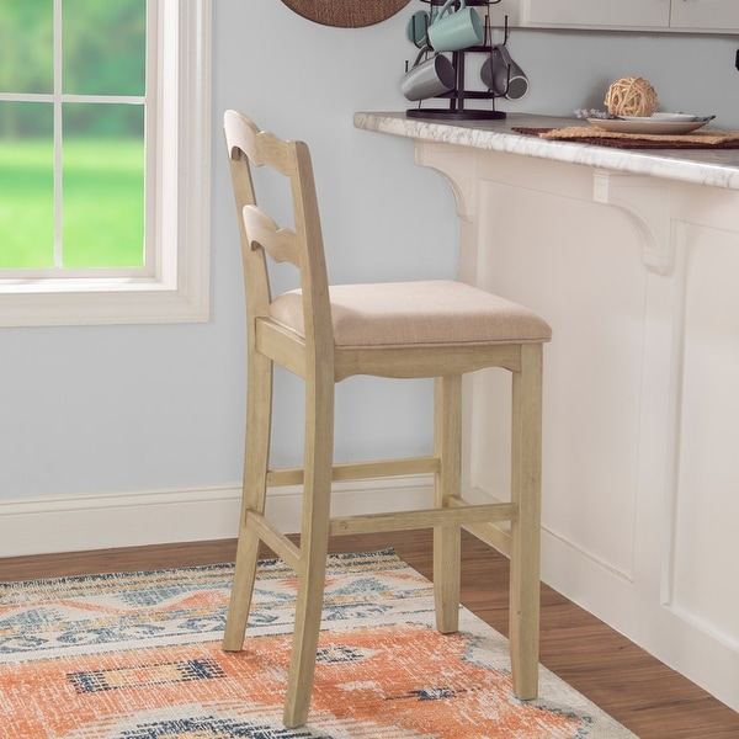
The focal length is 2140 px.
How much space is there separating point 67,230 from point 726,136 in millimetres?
31517

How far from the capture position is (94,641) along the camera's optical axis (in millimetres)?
4381

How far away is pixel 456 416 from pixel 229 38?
132 centimetres

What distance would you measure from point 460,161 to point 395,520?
75.2 inches

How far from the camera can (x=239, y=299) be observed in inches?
213

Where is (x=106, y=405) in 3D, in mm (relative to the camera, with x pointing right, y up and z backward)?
(-652, -90, -5307)

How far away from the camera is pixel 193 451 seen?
18.0ft

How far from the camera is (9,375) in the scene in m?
5.15

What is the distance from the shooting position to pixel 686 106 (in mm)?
5917

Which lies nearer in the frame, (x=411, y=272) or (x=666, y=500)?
(x=666, y=500)

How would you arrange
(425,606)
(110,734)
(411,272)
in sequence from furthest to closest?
(411,272), (425,606), (110,734)

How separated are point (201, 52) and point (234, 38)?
12 cm

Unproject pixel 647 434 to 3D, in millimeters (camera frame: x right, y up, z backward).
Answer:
(566, -132, -4357)

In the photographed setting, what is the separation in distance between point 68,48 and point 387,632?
3345 centimetres

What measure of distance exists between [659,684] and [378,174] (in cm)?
189

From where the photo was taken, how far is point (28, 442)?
5.22m

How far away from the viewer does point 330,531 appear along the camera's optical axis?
368 cm

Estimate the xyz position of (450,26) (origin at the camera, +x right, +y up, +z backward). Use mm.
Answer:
(188, 797, -4974)

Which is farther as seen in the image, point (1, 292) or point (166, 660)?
point (1, 292)

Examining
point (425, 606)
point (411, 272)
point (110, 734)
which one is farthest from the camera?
point (411, 272)

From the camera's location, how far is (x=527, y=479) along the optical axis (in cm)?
388

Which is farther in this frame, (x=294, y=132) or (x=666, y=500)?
(x=294, y=132)

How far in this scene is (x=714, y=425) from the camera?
4.00 meters
